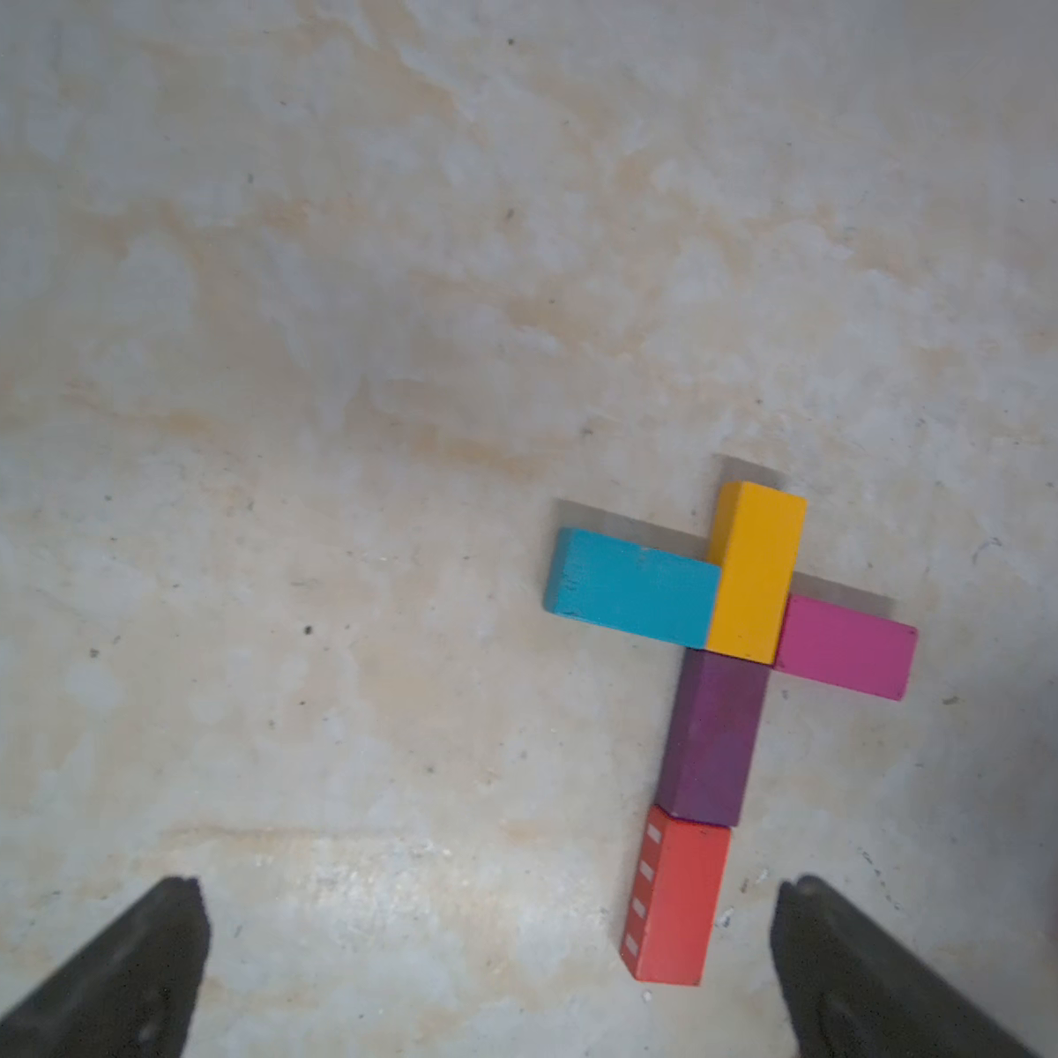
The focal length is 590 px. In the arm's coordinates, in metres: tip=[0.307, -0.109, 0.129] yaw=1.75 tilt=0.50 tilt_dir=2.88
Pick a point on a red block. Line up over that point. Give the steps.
Red block: at (684, 850)
Spot straight below the gripper: (394, 700)
Error right in the image ≈ 0.104 m
Error up in the image ≈ -0.054 m
Image right, in the arm's axes = (cos(yaw), sin(yaw)) = (cos(1.75), sin(1.75)) = (-0.178, 0.984)
Image up, in the arm's axes = (-sin(yaw), cos(yaw)) = (-0.984, -0.178)
Move = error right * image right + error up * image up = 0.104 * (-0.178, 0.984) + (-0.054) * (-0.984, -0.178) = (0.035, 0.112) m
Target = tip + move = (0.307, -0.109) + (0.035, 0.112) = (0.342, 0.003) m
Distance to move = sqrt(0.035^2 + 0.112^2) = 0.117 m
Lined up to begin with (within 0.02 m)? 0.117 >= 0.02, so no
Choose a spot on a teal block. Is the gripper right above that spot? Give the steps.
Teal block: at (620, 585)
Spot straight below the gripper: (394, 700)
Error right in the image ≈ 0.078 m
Error up in the image ≈ 0.038 m
Image right, in the arm's axes = (cos(yaw), sin(yaw)) = (cos(1.75), sin(1.75)) = (-0.178, 0.984)
Image up, in the arm's axes = (-sin(yaw), cos(yaw)) = (-0.984, -0.178)
Move = error right * image right + error up * image up = 0.078 * (-0.178, 0.984) + 0.038 * (-0.984, -0.178) = (-0.051, 0.070) m
Target = tip + move = (0.307, -0.109) + (-0.051, 0.070) = (0.256, -0.039) m
Distance to move = sqrt((-0.051)^2 + 0.070^2) = 0.087 m
Lined up (within 0.02 m)? 0.087 >= 0.02, so no
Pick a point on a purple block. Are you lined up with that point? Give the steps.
Purple block: at (719, 692)
Spot straight below the gripper: (394, 700)
Error right in the image ≈ 0.118 m
Error up in the image ≈ 0.000 m
Image right, in the arm's axes = (cos(yaw), sin(yaw)) = (cos(1.75), sin(1.75)) = (-0.178, 0.984)
Image up, in the arm's axes = (-sin(yaw), cos(yaw)) = (-0.984, -0.178)
Move = error right * image right + error up * image up = 0.118 * (-0.178, 0.984) + 0.000 * (-0.984, -0.178) = (-0.021, 0.116) m
Target = tip + move = (0.307, -0.109) + (-0.021, 0.116) = (0.286, 0.007) m
Distance to move = sqrt((-0.021)^2 + 0.116^2) = 0.118 m
Lined up (within 0.02 m)? 0.118 >= 0.02, so no
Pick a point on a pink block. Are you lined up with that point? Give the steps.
Pink block: at (843, 648)
Spot straight below the gripper: (394, 700)
Error right in the image ≈ 0.169 m
Error up in the image ≈ 0.013 m
Image right, in the arm's axes = (cos(yaw), sin(yaw)) = (cos(1.75), sin(1.75)) = (-0.178, 0.984)
Image up, in the arm's axes = (-sin(yaw), cos(yaw)) = (-0.984, -0.178)
Move = error right * image right + error up * image up = 0.169 * (-0.178, 0.984) + 0.013 * (-0.984, -0.178) = (-0.043, 0.164) m
Target = tip + move = (0.307, -0.109) + (-0.043, 0.164) = (0.264, 0.055) m
Distance to move = sqrt((-0.043)^2 + 0.164^2) = 0.170 m
Lined up (within 0.02 m)? 0.170 >= 0.02, so no
